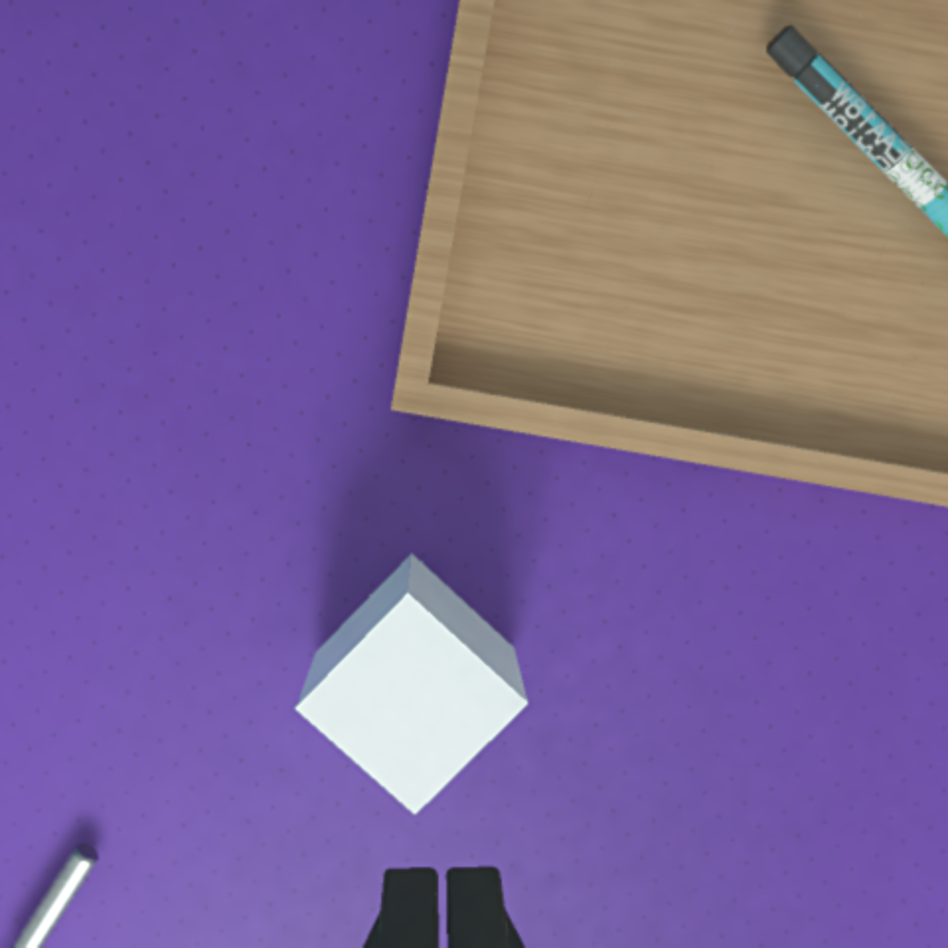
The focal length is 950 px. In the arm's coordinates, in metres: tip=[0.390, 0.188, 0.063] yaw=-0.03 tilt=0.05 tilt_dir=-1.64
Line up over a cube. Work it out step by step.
Cube: at (413, 684)
Going straight down, the gripper lands at: (438, 671)
Error right in the picture ≈ -0.006 m
Error up in the picture ≈ -0.002 m
Picture right, in the arm's axes = (cos(yaw), sin(yaw)) = (cos(-0.03), sin(-0.03)) = (1.000, -0.030)
Picture up, in the arm's axes = (-sin(yaw), cos(yaw)) = (0.030, 1.000)
Move = error right × picture right + error up × picture up = -0.006 × (1.000, -0.030) + (-0.002) × (0.030, 1.000) = (-0.006, -0.002) m
New position = tip + move = (0.390, 0.188) + (-0.006, -0.002) = (0.384, 0.186) m
Distance to move = √((-0.006)² + (-0.002)²) = 0.006 m
Lined up before moving (within 0.02 m)? 0.006 < 0.02, so yes
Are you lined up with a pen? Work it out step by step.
Pen: at (913, 176)
Going straight down, the gripper lands at: (438, 671)
Error right in the picture ≈ 0.115 m
Error up in the picture ≈ 0.111 m
Picture right, in the arm's axes = (cos(yaw), sin(yaw)) = (cos(-0.03), sin(-0.03)) = (1.000, -0.030)
Picture up, in the arm's axes = (-sin(yaw), cos(yaw)) = (0.030, 1.000)
Move = error right × picture right + error up × picture up = 0.115 × (1.000, -0.030) + 0.111 × (0.030, 1.000) = (0.118, 0.108) m
New position = tip + move = (0.390, 0.188) + (0.118, 0.108) = (0.508, 0.296) m
Distance to move = √(0.118² + 0.108²) = 0.160 m
Lined up (within 0.02 m)? 0.160 ≥ 0.02, so no
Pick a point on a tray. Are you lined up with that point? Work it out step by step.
Tray: at (806, 277)
Going straight down, the gripper lands at: (438, 671)
Error right in the picture ≈ 0.093 m
Error up in the picture ≈ 0.089 m
Picture right, in the arm's axes = (cos(yaw), sin(yaw)) = (cos(-0.03), sin(-0.03)) = (1.000, -0.030)
Picture up, in the arm's axes = (-sin(yaw), cos(yaw)) = (0.030, 1.000)
Move = error right × picture right + error up × picture up = 0.093 × (1.000, -0.030) + 0.089 × (0.030, 1.000) = (0.096, 0.086) m
New position = tip + move = (0.390, 0.188) + (0.096, 0.086) = (0.486, 0.274) m
Distance to move = √(0.096² + 0.086²) = 0.129 m
Lined up (within 0.02 m)? 0.129 ≥ 0.02, so no
